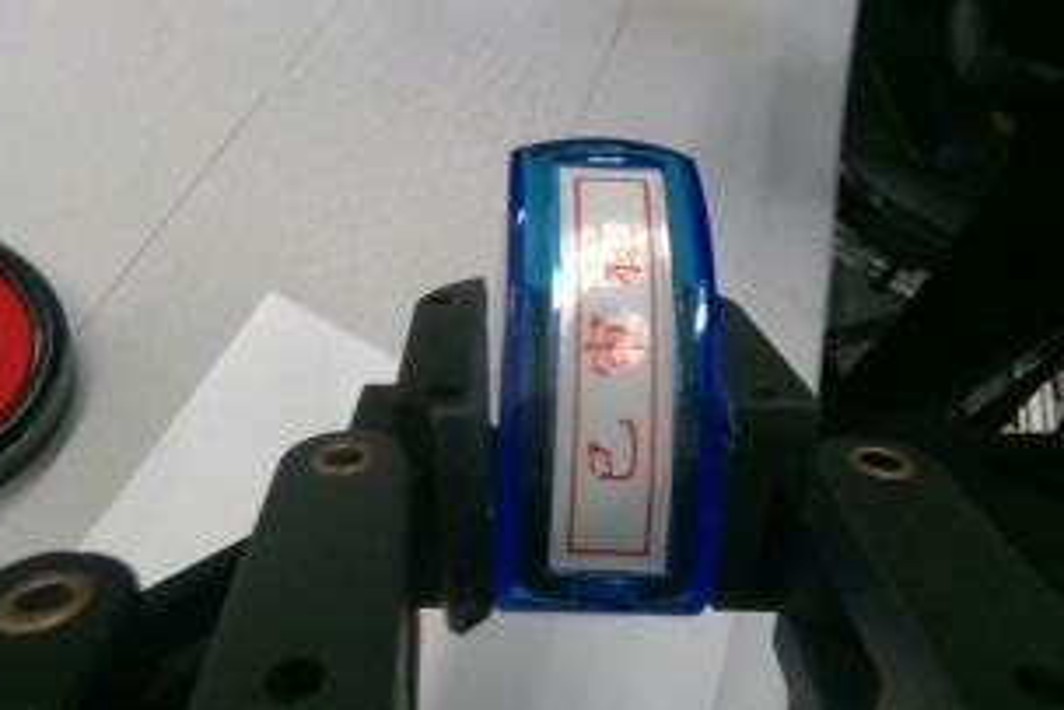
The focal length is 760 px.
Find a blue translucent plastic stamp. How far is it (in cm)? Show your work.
Location: (614, 428)
Edges: (505, 375), (719, 375)
Span in the image = 719 - 505 = 214 px
Actual span ~ 2.3 cm
Distance = focal length * actual span / span in the image = 760 * 2.3 / 214 = 8.2 cm
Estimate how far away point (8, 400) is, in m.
0.156
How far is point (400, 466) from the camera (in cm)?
7.7
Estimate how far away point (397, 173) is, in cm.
23.4
